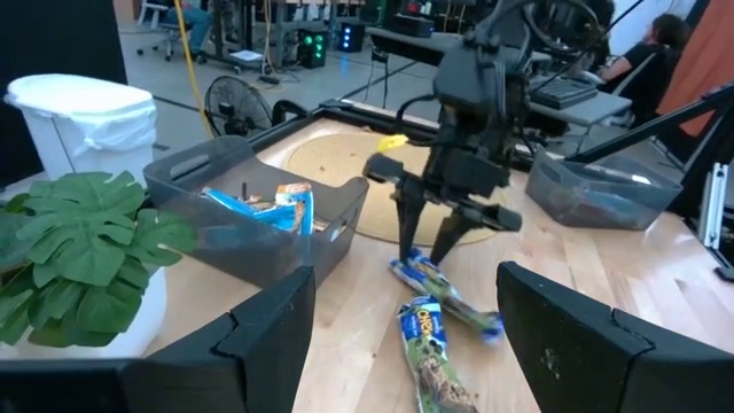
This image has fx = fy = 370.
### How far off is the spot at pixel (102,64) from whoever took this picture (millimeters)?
1974

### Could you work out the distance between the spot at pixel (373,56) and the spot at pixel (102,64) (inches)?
62.5

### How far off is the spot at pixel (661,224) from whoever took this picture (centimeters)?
62.5

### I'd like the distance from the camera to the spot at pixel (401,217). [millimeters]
411

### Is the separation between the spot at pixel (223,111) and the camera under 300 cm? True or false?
true

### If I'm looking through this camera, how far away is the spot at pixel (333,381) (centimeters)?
28.5

